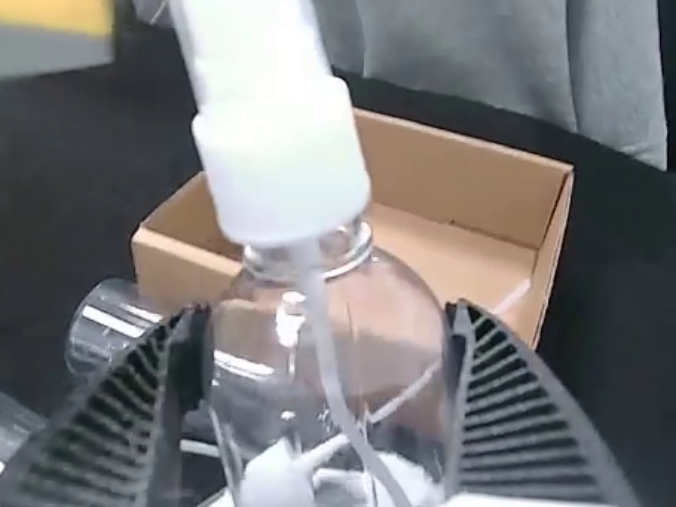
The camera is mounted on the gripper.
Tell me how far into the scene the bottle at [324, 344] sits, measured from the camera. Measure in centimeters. About 10.2 centimeters from the camera.
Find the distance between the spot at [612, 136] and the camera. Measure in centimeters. It's about 46.4 centimeters away.
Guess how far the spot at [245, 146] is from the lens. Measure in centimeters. It's 8.3 centimeters away.
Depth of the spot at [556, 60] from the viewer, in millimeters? Roughly 444 millimeters.
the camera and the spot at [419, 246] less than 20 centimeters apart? no
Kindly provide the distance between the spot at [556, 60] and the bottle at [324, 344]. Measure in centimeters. My estimate is 39.7 centimeters.
